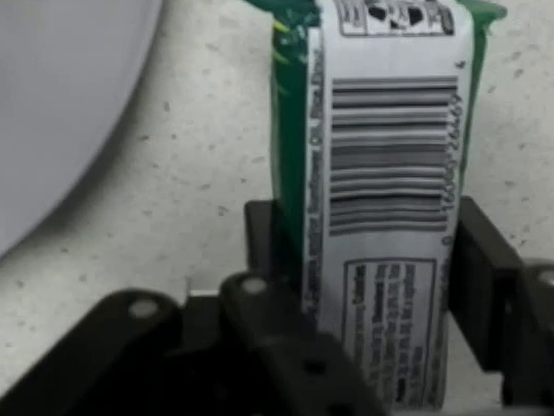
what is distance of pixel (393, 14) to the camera From the lens, pixel (393, 14) is about 5.4 inches away.
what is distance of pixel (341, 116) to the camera From the lens, pixel (341, 116) is about 5.5 inches away.
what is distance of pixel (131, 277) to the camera From the lens, pixel (131, 277) is about 9.6 inches away.
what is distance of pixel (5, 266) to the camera From the lens, pixel (5, 266) is about 9.4 inches away.
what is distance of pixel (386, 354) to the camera From the lens, pixel (386, 354) is about 6.4 inches away.
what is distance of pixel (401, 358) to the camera From the lens, pixel (401, 358) is about 6.4 inches away.
